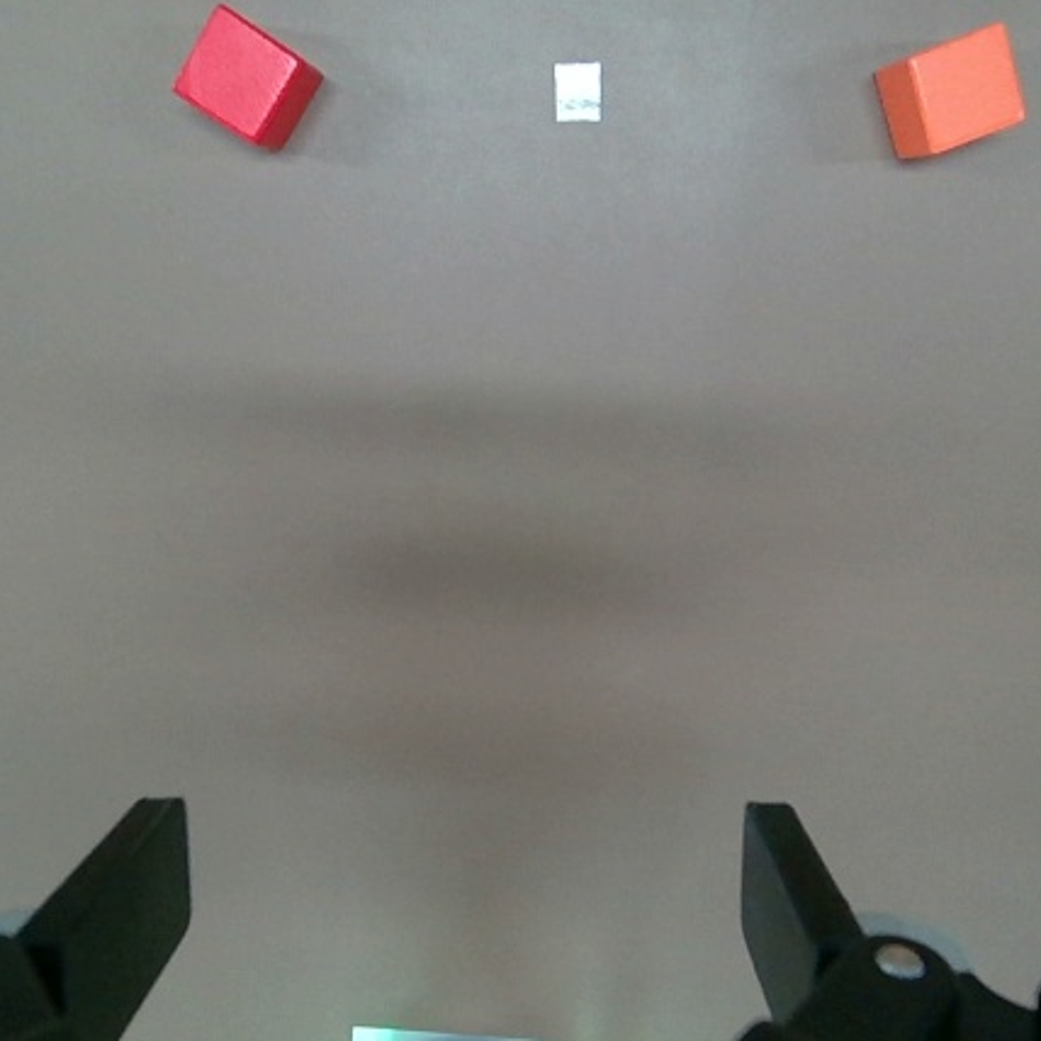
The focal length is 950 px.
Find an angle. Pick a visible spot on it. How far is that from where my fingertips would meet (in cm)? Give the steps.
Where the fingertips would meet: pixel (468, 824), depth ≈ 16.4 cm
Angle: pixel (251, 76), depth ≈ 46.4 cm
Ahead = object depth − fingertip depth = 46.4 − 16.4 = 30.0 cm
Right of the fingertips ≈ -12.6 cm
Down from the fingertips ≈ -25.6 cm
Straight-line distance = √(ahead² + right² + down²) = √(30.0² + (-12.6)² + (-25.6)²) = 41.4 cm
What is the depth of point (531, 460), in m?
0.560
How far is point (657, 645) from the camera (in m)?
0.591
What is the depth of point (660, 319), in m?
0.538
